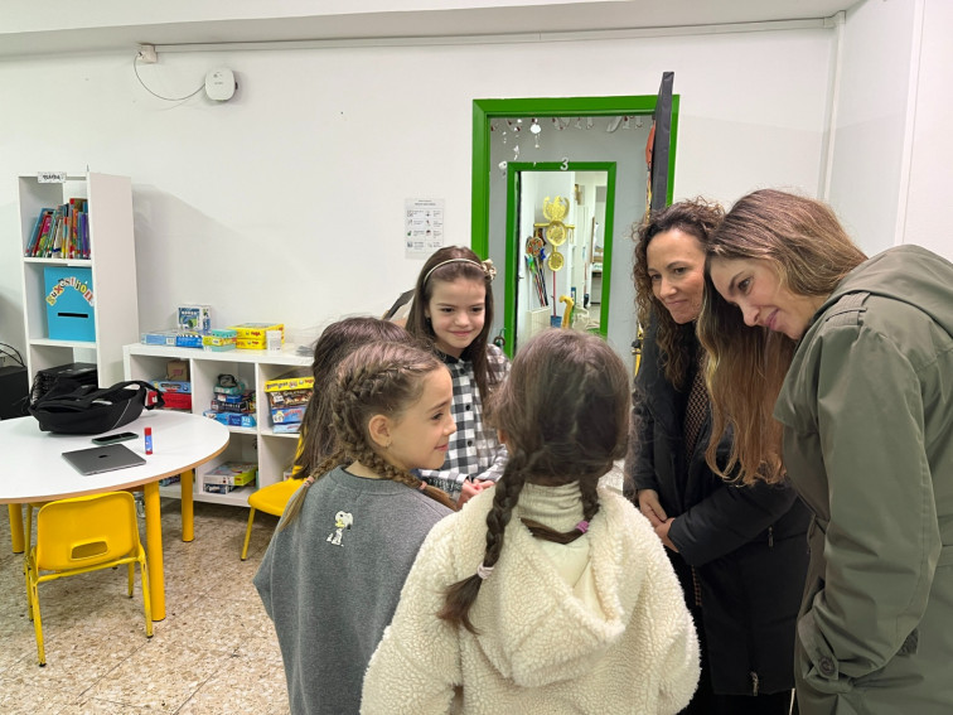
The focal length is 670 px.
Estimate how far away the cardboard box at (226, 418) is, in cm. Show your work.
Edge pixels: (203, 414), (256, 418)
Actual span ≈ 29.2 cm
Span in pixels = sqrt((256 - 203)^2 + (418 - 414)^2) = 53 px
Depth = focal length * actual span / span in pixels = 670 * 29.2 / 53 = 369.1 cm
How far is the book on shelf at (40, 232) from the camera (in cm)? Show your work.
Edge pixels: (43, 208), (34, 256)
Actual span ≈ 28.0 cm
Span in pixels = sqrt((43 - 34)^2 + (256 - 208)^2) = 49 px
Depth = focal length * actual span / span in pixels = 670 * 28.0 / 49 = 382.9 cm
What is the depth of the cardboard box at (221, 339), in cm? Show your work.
Edge pixels: (202, 339), (236, 339)
Actual span ≈ 18.5 cm
Span in pixels = 236 - 202 = 34 px
Depth = focal length * actual span / span in pixels = 670 * 18.5 / 34 = 364.6 cm
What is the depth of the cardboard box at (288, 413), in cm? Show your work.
Edge pixels: (270, 416), (304, 413)
Actual span ≈ 17.6 cm
Span in pixels = sqrt((304 - 270)^2 + (416 - 413)^2) = 34 px
Depth = focal length * actual span / span in pixels = 670 * 17.6 / 34 = 346.8 cm
